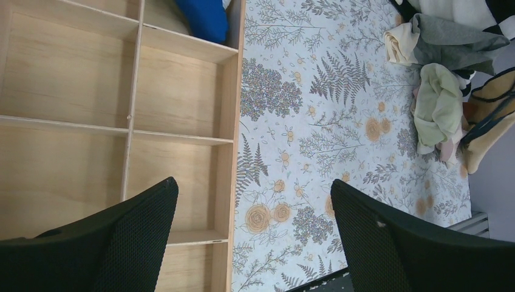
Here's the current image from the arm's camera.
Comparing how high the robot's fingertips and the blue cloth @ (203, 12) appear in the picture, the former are lower.
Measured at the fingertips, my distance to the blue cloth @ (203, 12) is 9in.
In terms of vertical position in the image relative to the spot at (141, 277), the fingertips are further up.
